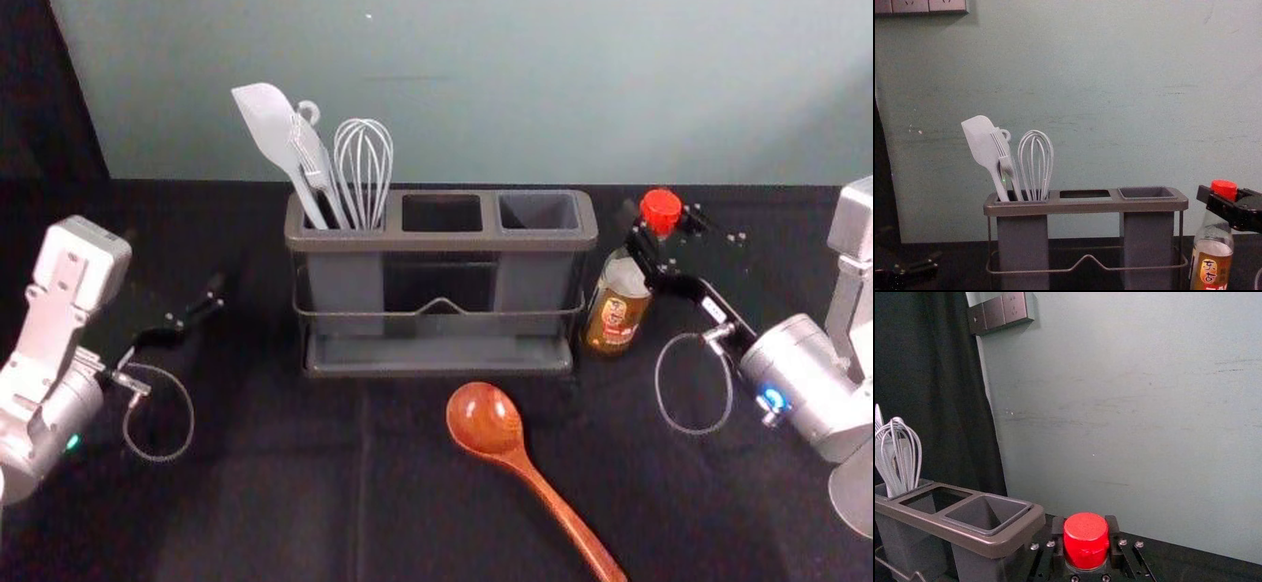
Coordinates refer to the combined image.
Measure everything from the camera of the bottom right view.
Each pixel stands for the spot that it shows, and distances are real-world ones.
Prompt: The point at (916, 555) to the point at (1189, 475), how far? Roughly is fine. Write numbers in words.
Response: Twenty-four inches

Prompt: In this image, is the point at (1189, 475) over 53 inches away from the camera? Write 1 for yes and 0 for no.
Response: 0

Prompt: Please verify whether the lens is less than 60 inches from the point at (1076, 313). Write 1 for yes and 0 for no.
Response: 1

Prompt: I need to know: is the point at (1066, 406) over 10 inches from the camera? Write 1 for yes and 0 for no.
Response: 1

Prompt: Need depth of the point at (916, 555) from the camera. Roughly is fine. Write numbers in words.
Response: Eleven inches

